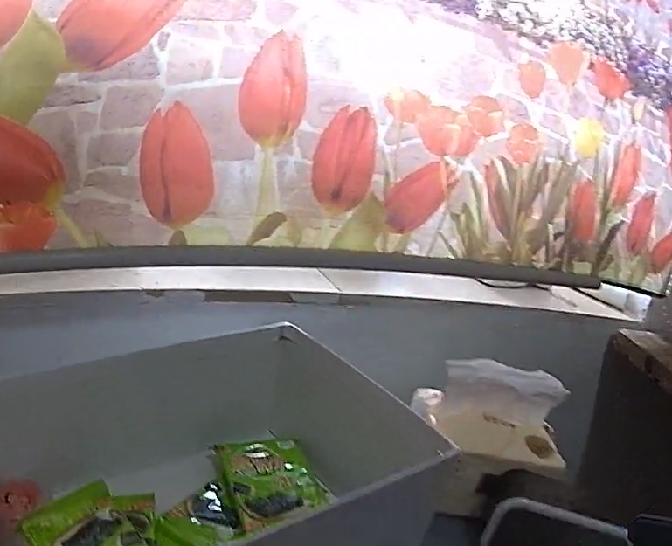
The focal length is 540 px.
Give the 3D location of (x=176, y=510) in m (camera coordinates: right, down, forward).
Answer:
(-0.118, 0.176, 0.360)

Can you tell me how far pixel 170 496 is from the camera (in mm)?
394

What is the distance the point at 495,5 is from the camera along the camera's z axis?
1.567ft

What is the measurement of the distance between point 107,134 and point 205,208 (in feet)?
0.332

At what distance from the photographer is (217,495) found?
38.0 centimetres

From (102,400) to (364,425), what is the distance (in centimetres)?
20.5

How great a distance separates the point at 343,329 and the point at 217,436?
0.183m

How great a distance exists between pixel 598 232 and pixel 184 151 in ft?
1.657

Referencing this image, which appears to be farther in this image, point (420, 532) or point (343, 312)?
point (343, 312)

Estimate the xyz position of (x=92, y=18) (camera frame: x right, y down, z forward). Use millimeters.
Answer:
(-170, -209, 355)

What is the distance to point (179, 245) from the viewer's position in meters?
0.432

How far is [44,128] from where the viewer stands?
14.33 inches

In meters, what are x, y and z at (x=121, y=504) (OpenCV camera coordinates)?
(-0.156, 0.167, 0.344)

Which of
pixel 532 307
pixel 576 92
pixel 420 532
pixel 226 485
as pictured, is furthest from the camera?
pixel 532 307

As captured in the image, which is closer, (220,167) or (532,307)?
(220,167)

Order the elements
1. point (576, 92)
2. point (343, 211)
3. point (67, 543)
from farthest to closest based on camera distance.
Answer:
1. point (576, 92)
2. point (343, 211)
3. point (67, 543)

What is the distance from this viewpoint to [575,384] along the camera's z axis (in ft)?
2.487

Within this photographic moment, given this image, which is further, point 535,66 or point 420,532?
point 535,66

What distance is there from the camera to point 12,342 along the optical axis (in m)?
0.439

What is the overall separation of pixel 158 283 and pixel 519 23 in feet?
1.493

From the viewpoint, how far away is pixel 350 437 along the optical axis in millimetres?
420

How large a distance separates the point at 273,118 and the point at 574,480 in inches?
31.57

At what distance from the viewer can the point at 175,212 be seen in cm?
42.5
